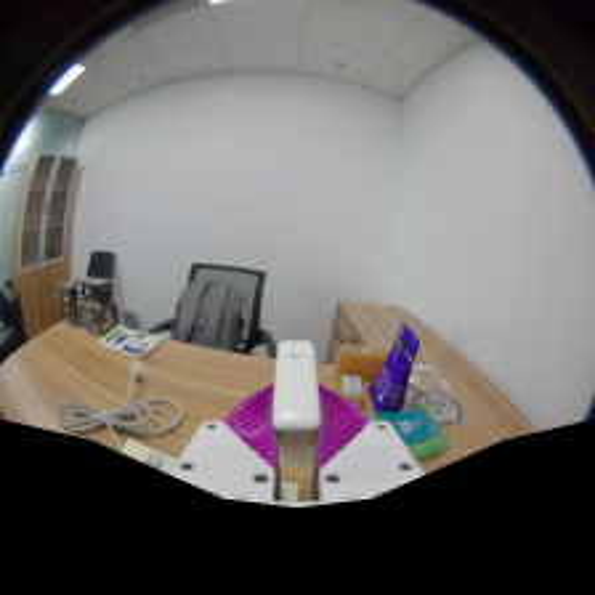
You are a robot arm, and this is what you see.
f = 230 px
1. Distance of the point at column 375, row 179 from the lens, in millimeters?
around 1507 mm
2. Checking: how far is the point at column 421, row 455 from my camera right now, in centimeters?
around 30.3 cm
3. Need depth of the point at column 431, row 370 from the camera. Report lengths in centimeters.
around 64.5 cm
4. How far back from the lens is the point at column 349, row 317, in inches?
around 42.7 in
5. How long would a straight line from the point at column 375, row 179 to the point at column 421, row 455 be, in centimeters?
around 171.4 cm
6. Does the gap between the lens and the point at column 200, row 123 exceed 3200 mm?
no
